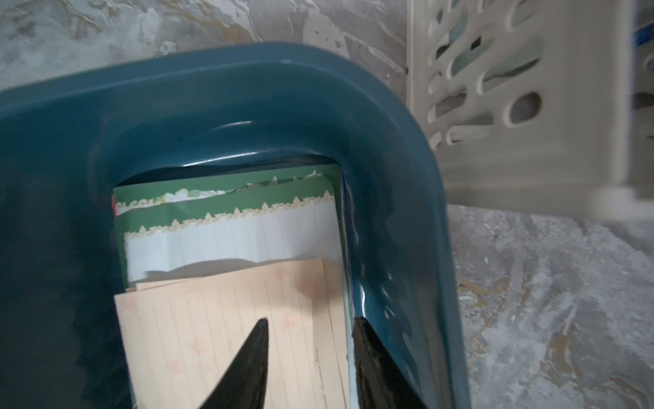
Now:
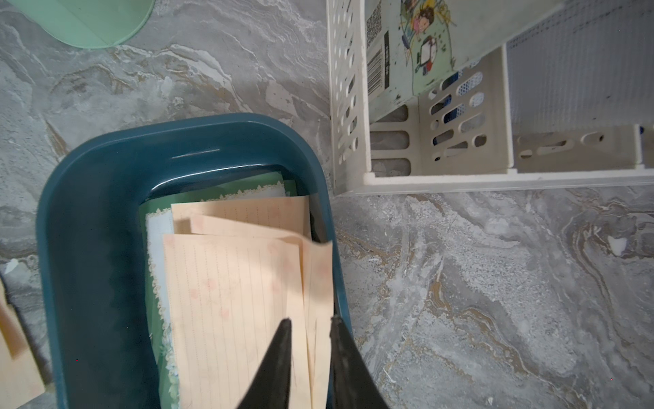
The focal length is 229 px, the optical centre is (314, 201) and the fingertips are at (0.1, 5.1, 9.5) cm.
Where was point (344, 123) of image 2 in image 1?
[456, 75]
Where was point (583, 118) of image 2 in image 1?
out of view
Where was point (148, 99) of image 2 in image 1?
[124, 45]
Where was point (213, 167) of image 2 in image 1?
[220, 152]
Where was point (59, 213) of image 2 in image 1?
out of view
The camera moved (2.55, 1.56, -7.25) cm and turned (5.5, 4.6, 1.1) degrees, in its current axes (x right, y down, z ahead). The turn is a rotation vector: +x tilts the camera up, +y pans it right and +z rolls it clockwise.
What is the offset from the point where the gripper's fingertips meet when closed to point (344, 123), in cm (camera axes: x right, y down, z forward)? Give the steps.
Same point in image 1: (456, 75)
Lens distortion: small
Corrected for the turn = (456, 75) rotated by (-5.5, -4.6, -1.1) degrees = (424, 105)
Shift in x = 424 − 344 = 80 px
Pixels from centre = 424 − 314 = 110 px
Depth = (focal length × move right − pixels from centre × move ahead) / shift = (229 × 2.55 − 110 × (-7.25)) / 80 = (583.95 − (-797.5)) / 80 = 1381.45 / 80 = 17.3 cm
Right of the camera ≈ 2.3 cm
Down from the camera ≈ -5.5 cm
From the fingertips = (right, down, depth) − fingertips = (2.3, -5.5, 17.3) − (0.1, 5.1, 9.5) = (2.2, -10.6, 7.8) cm
Would closing now pinch that exact spot? no
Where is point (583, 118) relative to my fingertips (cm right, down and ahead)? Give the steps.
Same point in image 1: out of view, so can't triangulate
Depth by eye ≈ 14.1 cm
Right of the camera ≈ 16.7 cm
Down from the camera ≈ -4.8 cm
From the fingertips = (right, down, depth) − fingertips = (16.7, -4.8, 14.1) − (0.1, 5.1, 9.5) = (16.6, -9.9, 4.6) cm
Would closing now pinch that exact spot? no
